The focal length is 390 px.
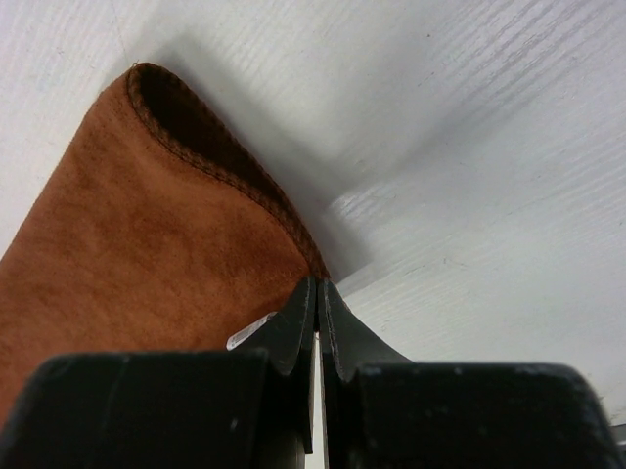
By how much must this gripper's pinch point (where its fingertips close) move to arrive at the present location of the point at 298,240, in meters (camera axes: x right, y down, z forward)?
(-0.008, -0.018, 0.019)

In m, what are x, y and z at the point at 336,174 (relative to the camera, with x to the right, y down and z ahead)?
(0.007, -0.029, 0.166)

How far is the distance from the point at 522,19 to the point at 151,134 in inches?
5.28

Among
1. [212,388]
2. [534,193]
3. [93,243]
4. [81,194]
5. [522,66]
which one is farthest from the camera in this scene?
[93,243]

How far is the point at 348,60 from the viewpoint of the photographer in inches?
5.37

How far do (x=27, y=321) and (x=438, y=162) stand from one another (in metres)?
0.28

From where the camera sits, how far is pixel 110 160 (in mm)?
164

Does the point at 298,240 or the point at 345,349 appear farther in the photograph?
the point at 298,240

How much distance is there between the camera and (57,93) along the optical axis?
0.553 ft

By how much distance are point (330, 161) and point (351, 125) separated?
19 millimetres

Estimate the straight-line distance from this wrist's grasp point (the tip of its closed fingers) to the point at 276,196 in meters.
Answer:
0.04

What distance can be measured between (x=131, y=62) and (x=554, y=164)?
170 mm

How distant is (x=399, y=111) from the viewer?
14.4 centimetres

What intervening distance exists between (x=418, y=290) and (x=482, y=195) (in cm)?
6.2

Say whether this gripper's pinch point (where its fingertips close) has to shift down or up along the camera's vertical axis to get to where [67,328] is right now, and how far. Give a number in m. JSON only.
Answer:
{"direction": "down", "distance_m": 0.041}

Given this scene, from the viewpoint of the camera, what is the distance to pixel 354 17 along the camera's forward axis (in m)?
0.13

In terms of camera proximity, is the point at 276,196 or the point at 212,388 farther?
the point at 276,196

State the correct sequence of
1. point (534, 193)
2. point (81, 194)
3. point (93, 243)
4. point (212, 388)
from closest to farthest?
1. point (212, 388)
2. point (534, 193)
3. point (81, 194)
4. point (93, 243)

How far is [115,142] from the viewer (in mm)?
156

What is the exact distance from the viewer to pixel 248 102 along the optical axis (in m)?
0.15

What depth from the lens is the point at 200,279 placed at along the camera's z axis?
200mm

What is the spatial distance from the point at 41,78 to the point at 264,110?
10.1 centimetres

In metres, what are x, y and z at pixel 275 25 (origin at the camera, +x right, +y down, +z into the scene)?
(-0.016, -0.076, 0.134)

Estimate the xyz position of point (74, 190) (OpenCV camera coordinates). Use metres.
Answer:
(-0.115, -0.024, 0.178)

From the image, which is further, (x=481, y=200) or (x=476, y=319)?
(x=476, y=319)

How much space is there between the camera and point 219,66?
147mm

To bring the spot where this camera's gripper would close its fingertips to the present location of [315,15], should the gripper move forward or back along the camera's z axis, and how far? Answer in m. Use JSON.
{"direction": "back", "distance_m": 0.020}
